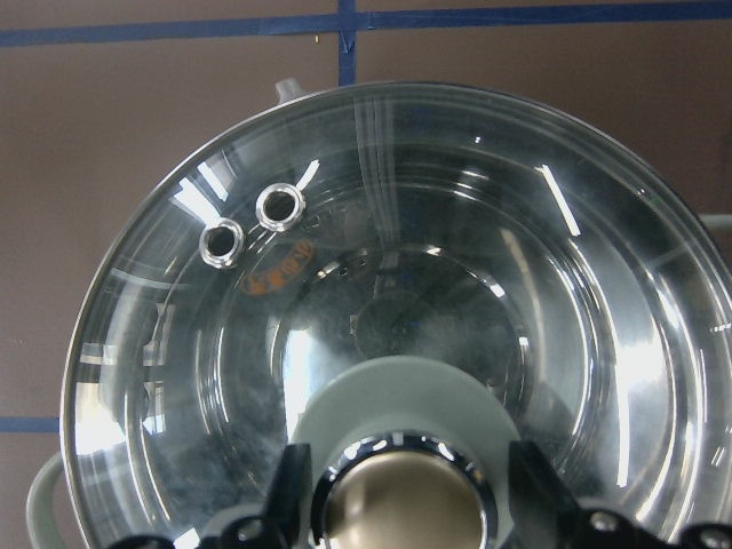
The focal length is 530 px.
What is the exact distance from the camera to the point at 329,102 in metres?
0.189

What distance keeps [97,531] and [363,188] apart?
16.1 cm

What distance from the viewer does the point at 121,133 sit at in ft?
1.033

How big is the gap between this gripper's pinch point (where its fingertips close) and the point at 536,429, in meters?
0.103

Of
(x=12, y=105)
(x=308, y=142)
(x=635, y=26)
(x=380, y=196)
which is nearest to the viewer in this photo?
(x=308, y=142)

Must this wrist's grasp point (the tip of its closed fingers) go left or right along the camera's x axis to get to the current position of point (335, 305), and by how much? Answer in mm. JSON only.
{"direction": "left", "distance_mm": 28}

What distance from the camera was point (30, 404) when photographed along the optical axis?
1.090 feet

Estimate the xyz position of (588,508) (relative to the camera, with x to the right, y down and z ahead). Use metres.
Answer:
(0.046, 0.051, 0.113)

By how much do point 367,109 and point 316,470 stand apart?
122 mm

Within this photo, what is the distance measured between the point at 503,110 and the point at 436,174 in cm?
3.8

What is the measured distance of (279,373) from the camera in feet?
0.783

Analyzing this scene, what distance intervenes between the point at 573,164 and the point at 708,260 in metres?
0.054

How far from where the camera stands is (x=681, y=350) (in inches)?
7.45

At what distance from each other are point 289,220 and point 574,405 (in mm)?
147

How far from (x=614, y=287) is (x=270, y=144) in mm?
143

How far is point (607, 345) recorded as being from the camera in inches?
8.54

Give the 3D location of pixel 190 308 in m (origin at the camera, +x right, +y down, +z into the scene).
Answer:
(-0.072, 0.015, 0.210)

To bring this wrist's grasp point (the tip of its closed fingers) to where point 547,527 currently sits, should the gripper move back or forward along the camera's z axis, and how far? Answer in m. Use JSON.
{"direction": "back", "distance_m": 0.039}

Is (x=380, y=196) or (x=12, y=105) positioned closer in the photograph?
(x=380, y=196)

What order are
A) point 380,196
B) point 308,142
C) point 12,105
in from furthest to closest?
point 12,105 → point 380,196 → point 308,142

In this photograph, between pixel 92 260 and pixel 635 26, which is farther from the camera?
pixel 92 260

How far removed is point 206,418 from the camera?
220 mm

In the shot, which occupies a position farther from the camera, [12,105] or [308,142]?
[12,105]

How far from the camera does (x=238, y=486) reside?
0.734ft

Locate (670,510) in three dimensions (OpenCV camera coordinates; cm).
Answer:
(10.9, 8.8, 19.2)

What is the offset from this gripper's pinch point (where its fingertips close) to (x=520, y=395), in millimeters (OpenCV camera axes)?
(58, -2, 86)

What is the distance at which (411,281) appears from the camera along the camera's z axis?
0.819 ft
